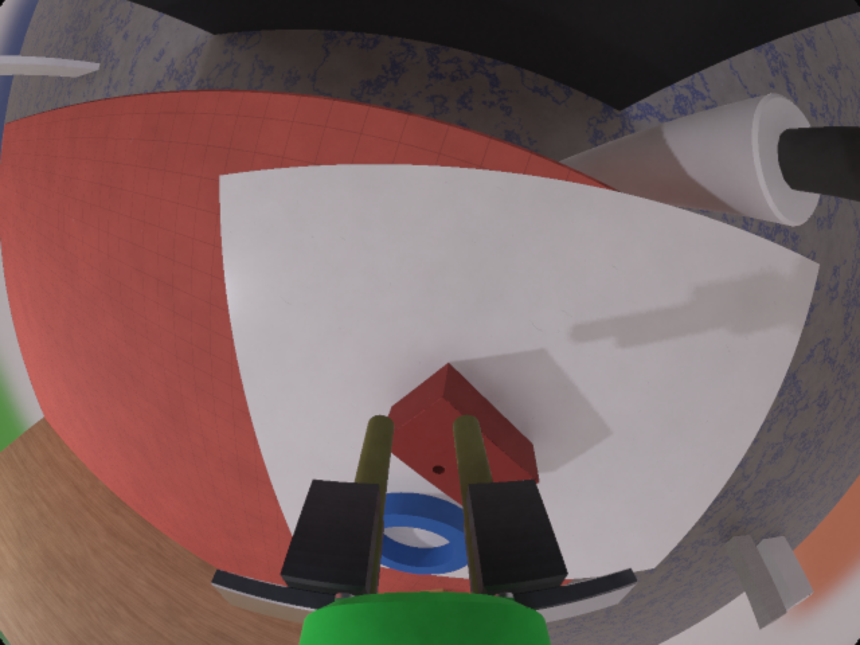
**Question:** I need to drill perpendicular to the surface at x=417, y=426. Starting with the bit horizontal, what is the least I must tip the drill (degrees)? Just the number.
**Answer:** 89

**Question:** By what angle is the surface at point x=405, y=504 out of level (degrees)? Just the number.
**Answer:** 90

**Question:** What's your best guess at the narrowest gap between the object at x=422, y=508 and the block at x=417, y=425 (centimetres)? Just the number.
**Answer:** 4.0

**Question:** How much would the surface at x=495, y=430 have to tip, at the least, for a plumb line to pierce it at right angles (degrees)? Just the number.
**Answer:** 90

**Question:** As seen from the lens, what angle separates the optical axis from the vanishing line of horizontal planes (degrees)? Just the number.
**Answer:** 68

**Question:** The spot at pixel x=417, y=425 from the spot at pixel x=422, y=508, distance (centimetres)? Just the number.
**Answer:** 10.9

